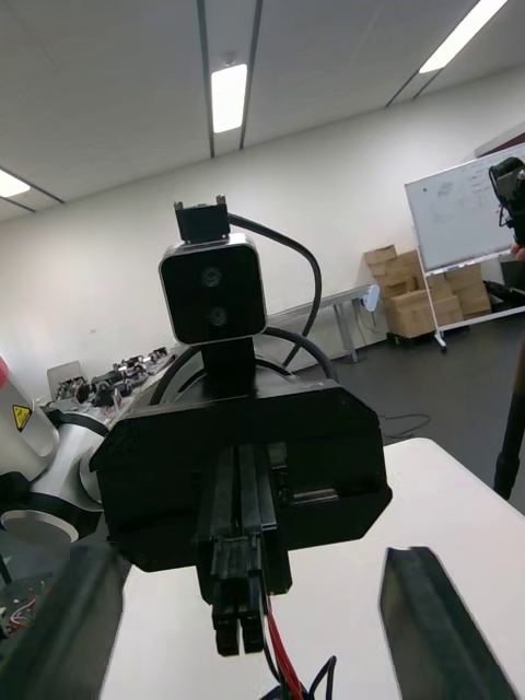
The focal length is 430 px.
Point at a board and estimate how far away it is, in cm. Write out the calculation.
Location: (459, 212)
Opposite edges: (462, 164), (487, 253)
Size in pixels = √((487 - 462)² + (253 - 164)²) = 92 px
Physical size ≈ 84.9 cm
Depth = focal length · physical size / size in pixels = 430 · 84.9 / 92 = 396.8 cm
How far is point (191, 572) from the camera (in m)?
0.822
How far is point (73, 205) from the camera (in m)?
4.601
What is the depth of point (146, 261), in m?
4.669
